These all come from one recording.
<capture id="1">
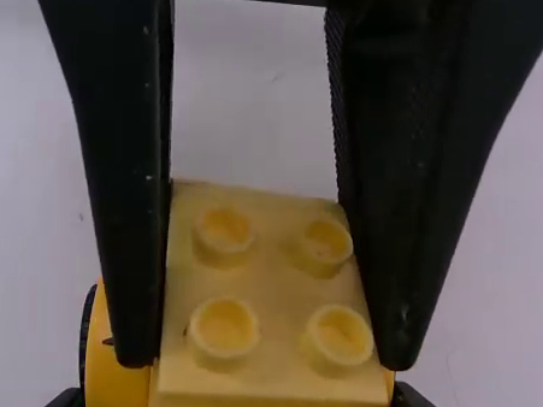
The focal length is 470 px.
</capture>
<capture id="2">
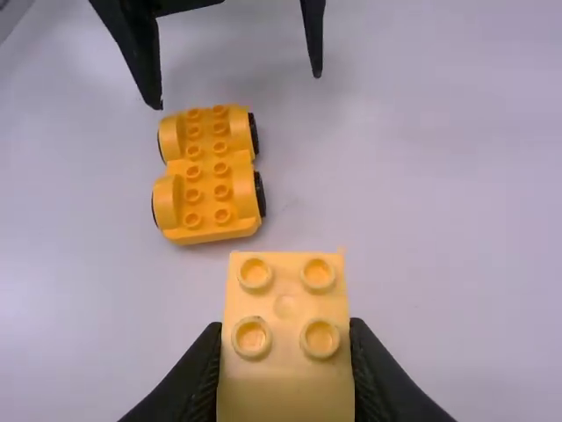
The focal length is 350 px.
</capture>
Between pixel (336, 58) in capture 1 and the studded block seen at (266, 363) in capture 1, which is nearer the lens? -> the studded block seen at (266, 363) in capture 1
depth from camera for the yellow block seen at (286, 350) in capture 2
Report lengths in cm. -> 8.2 centimeters
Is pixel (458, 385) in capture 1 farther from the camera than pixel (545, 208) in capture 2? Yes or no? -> no
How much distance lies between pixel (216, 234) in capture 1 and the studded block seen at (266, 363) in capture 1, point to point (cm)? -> 2.2 centimeters
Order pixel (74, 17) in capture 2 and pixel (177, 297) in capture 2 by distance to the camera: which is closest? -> pixel (177, 297) in capture 2
